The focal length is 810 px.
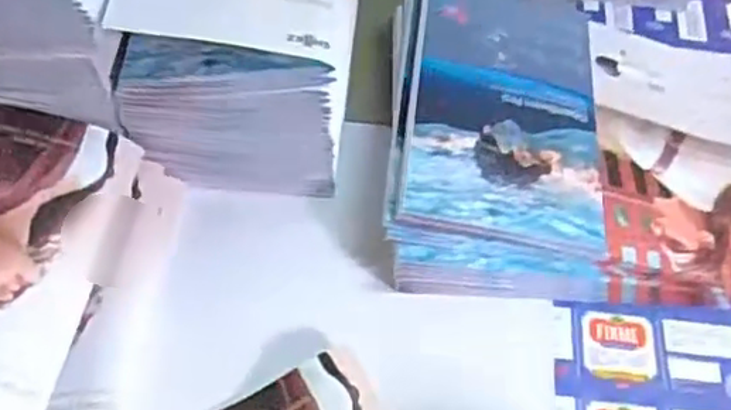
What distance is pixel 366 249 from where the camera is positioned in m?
0.418

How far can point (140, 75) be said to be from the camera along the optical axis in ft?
1.255

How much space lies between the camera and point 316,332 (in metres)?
0.385

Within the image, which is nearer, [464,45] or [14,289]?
[14,289]

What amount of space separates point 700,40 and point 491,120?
195 mm

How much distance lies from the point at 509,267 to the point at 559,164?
6.3 cm

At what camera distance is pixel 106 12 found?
353mm

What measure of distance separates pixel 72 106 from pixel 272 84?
97 mm

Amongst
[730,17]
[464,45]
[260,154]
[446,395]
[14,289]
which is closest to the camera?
[14,289]

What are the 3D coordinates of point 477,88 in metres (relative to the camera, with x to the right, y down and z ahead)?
(0.060, -0.062, 0.435)

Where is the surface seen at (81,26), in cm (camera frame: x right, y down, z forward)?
(-12.3, -7.8, 35.3)

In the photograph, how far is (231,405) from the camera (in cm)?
36.2

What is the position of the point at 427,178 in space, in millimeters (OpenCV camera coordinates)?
(30, -13, 393)

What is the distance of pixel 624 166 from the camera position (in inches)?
17.10

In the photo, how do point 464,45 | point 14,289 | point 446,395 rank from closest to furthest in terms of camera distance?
point 14,289 → point 446,395 → point 464,45

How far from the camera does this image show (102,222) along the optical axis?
37.8 cm

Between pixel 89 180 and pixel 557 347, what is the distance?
0.786 feet

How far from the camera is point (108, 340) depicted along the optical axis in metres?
0.362

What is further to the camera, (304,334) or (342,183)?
(342,183)

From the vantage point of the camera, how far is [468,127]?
16.43 inches

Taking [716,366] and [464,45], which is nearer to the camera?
[716,366]

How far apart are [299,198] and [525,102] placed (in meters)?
0.132

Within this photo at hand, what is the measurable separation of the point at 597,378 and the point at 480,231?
0.299 ft
